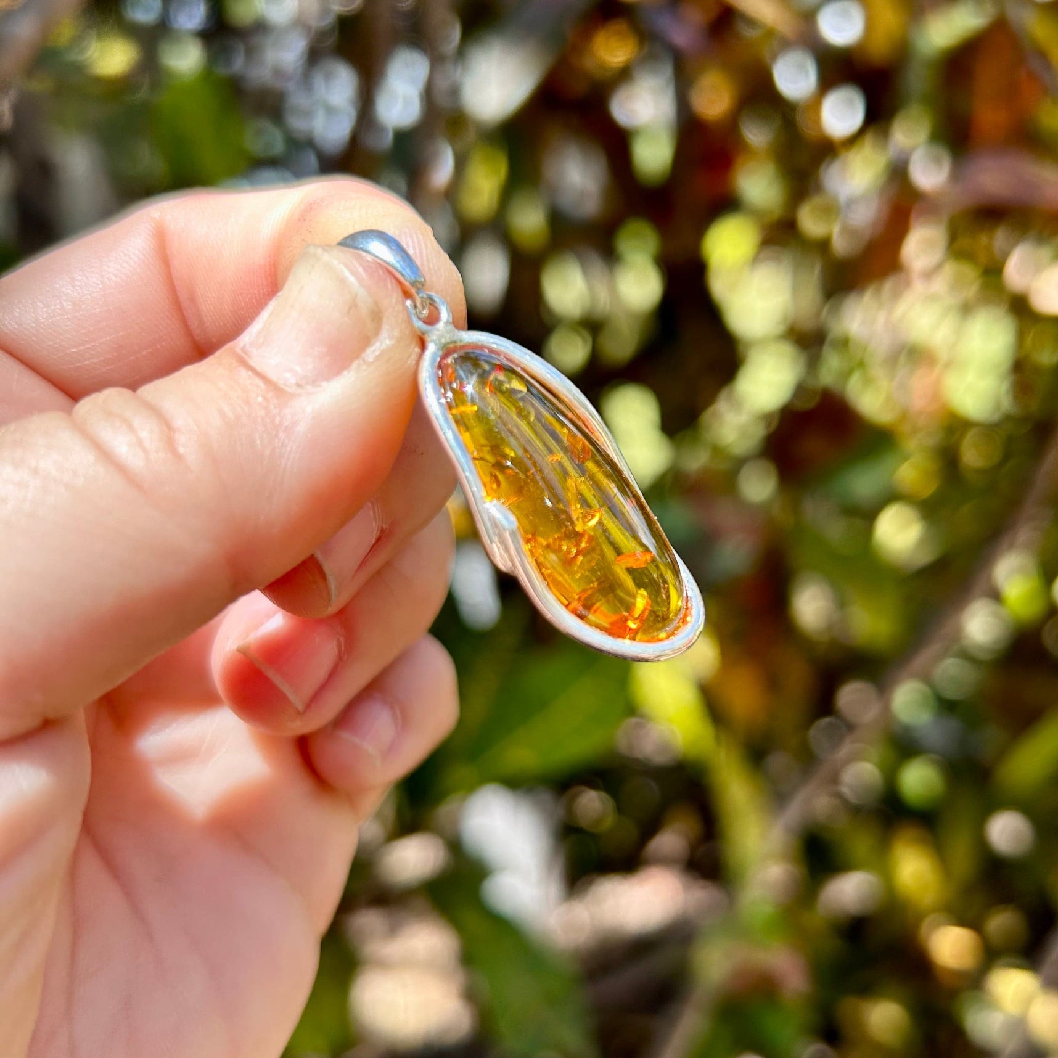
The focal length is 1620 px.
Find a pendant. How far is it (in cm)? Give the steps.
Position in the image: (546, 483)
Edge pixels: (369, 231), (666, 657)
Size in the image = sqrt((666 - 369)**2 + (657 - 231)**2) = 519 px
Actual size ~ 4.7 cm
Depth = focal length * actual size / size in the image = 1620 * 4.7 / 519 = 14.7 cm
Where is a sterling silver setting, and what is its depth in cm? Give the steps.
Position in the image: (470, 479)
Edge pixels: (374, 231), (644, 661)
Size in the image = sqrt((644 - 374)**2 + (661 - 231)**2) = 508 px
Actual size ~ 4.6 cm
Depth = focal length * actual size / size in the image = 1620 * 4.6 / 508 = 14.7 cm
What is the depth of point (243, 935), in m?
0.169
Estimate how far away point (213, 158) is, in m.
0.214
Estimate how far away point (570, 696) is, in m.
0.222
